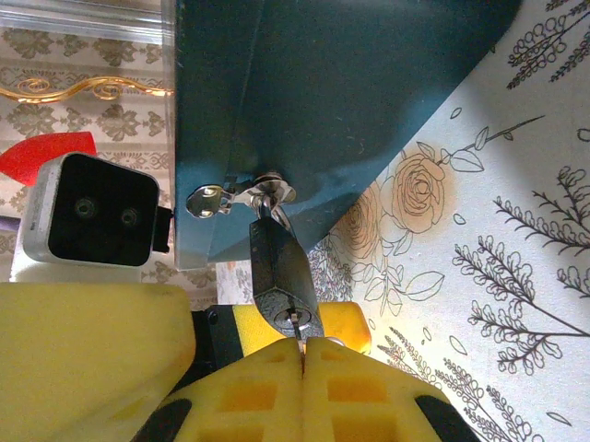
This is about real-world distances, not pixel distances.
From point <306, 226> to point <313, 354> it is 3.8 inches.
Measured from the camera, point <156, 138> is 27.0 inches away.
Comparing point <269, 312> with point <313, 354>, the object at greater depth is point <269, 312>.
